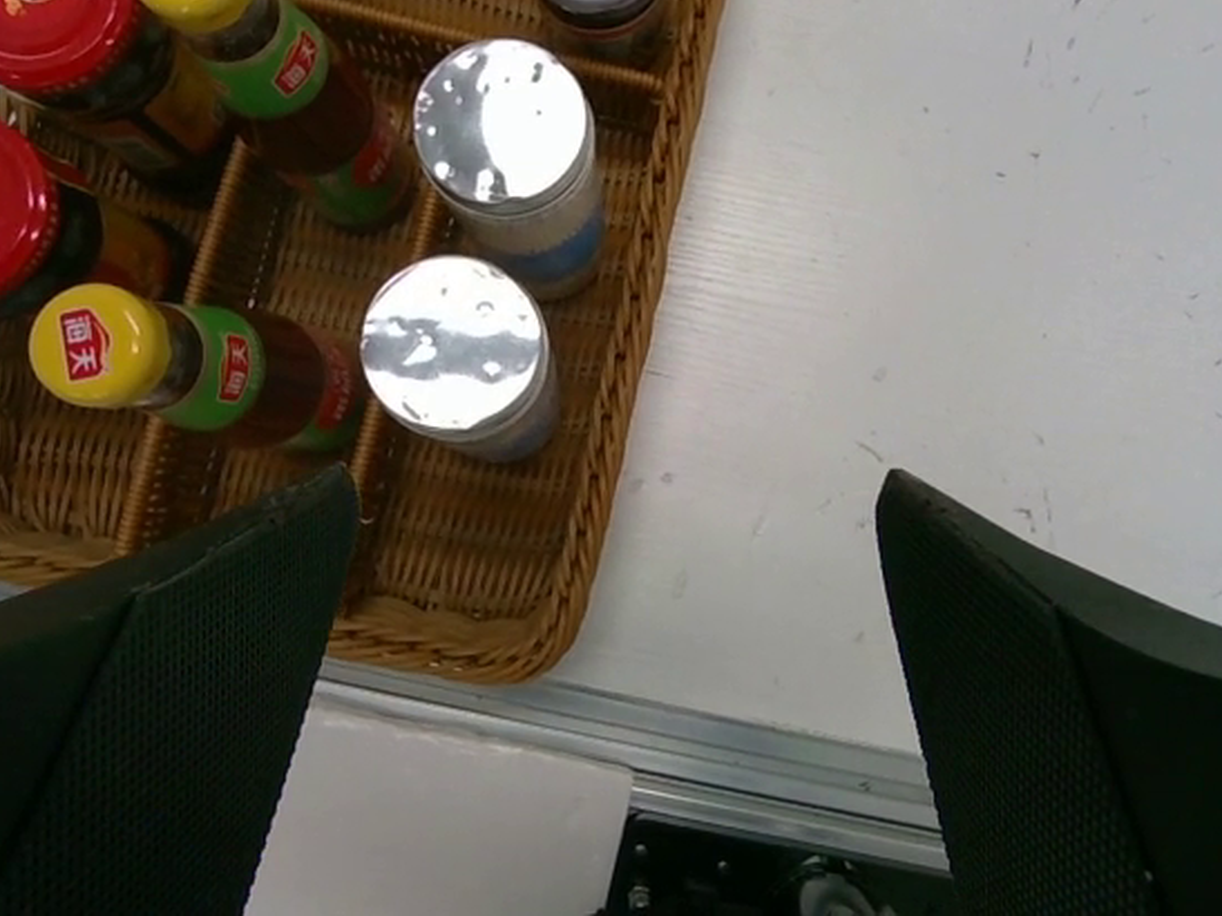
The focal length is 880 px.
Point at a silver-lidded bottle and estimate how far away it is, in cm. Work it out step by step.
Pixel: (503, 121)
Edges: (453, 212), (593, 120)
Apparent size = √((593 − 453)² + (212 − 120)²) = 168 px
Actual size ≈ 5.5 cm
Distance from the camera = focal length × actual size / apparent size = 880 × 5.5 / 168 = 28.8 cm
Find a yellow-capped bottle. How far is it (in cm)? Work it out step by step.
Pixel: (251, 378)
Edges: (183, 427), (212, 308)
Apparent size = √((212 − 183)² + (427 − 308)²) = 122 px
Actual size ≈ 3.9 cm
Distance from the camera = focal length × actual size / apparent size = 880 × 3.9 / 122 = 28.1 cm
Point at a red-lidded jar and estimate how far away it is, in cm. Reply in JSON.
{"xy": [41, 16], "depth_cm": 29.2}
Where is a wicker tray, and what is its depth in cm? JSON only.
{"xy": [468, 586], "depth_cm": 41.5}
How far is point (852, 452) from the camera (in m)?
0.44
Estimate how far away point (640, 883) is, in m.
0.41
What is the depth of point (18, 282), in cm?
28.6
